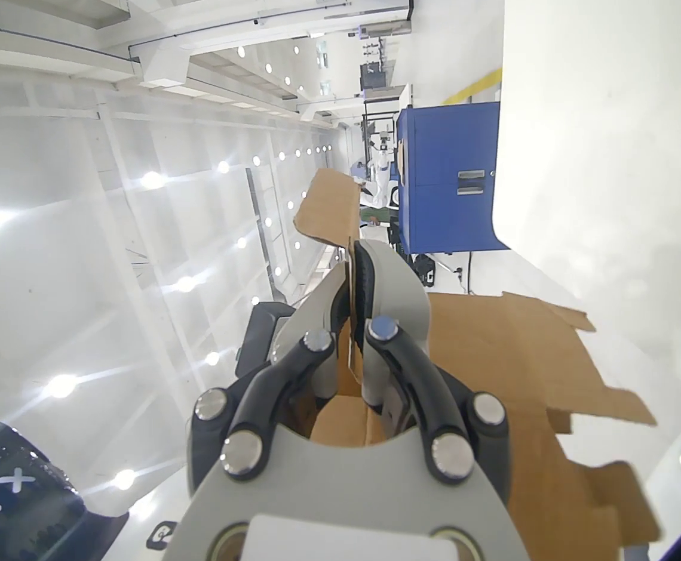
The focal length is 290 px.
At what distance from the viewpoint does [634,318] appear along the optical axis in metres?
0.280

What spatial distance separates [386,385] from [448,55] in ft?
13.754

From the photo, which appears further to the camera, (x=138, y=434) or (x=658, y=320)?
(x=138, y=434)

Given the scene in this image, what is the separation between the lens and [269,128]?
6.544m

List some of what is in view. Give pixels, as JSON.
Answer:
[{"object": "carton", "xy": [490, 353]}]

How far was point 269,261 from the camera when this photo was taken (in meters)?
6.568

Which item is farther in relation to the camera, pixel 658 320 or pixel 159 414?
pixel 159 414

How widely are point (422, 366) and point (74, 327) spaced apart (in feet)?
13.538

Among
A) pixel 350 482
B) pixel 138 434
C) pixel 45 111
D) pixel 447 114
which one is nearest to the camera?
pixel 350 482

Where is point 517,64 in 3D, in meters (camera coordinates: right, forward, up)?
(0.316, 0.458, 0.383)

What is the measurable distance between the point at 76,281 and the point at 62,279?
0.442ft

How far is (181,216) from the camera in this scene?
434.4 cm

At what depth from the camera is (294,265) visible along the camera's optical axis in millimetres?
7313

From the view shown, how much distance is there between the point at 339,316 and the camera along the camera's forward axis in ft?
0.355

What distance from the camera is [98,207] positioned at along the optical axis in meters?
3.213

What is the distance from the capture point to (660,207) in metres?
0.238

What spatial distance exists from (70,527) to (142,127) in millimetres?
4841

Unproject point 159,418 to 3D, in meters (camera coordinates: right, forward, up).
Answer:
(-2.418, 3.871, -1.870)
